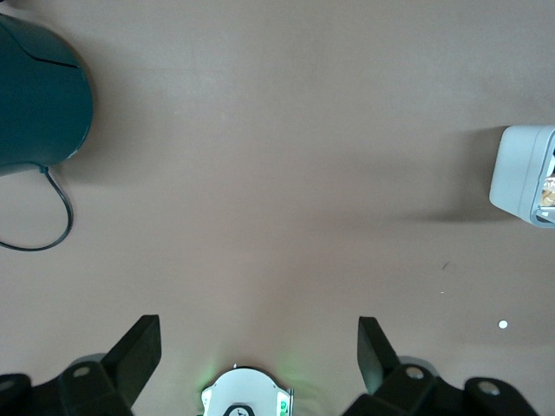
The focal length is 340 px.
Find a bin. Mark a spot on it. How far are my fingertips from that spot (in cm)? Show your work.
Where the fingertips would meet: at (259, 338), depth ≈ 16.4 cm
Bin: at (523, 173), depth ≈ 50.5 cm
Forward = object depth - fingertip depth = 50.5 - 16.4 = 34.1 cm
Right of the fingertips ≈ 37.9 cm
Down from the fingertips ≈ -12.0 cm
Distance = √(forward² + right² + down²) = √(34.1² + 37.9² + (-12.0)²) = 52.4 cm
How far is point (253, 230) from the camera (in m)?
0.626
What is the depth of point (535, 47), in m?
0.535
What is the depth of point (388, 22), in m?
0.527
